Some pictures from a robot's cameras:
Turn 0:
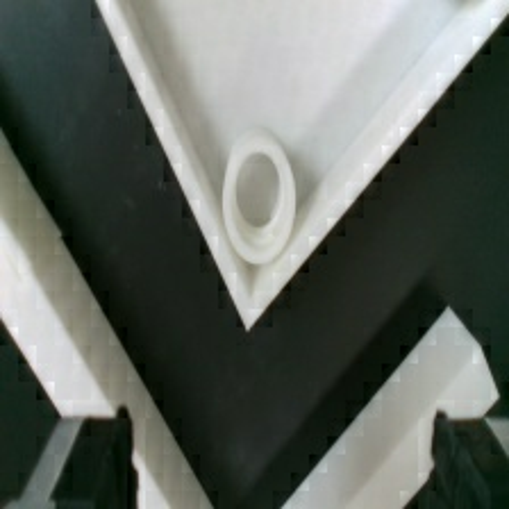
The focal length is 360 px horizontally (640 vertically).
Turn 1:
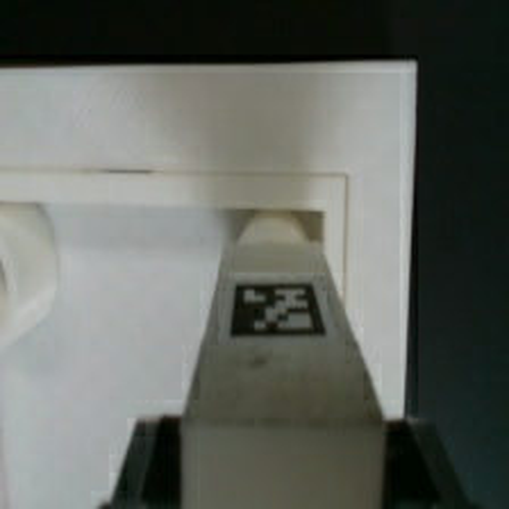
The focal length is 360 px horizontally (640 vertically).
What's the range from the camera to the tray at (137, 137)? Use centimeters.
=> 12.4
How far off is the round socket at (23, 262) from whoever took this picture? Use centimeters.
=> 14.2
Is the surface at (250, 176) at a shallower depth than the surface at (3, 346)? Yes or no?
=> yes
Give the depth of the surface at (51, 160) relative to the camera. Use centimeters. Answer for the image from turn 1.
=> 12.8
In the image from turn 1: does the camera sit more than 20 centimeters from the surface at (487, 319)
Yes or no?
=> no
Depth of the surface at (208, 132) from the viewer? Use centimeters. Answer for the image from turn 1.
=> 12.1
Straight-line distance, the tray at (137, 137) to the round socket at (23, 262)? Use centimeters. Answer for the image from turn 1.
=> 5.9
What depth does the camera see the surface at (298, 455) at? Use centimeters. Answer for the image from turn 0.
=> 21.4
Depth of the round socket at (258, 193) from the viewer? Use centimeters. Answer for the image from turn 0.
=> 18.6
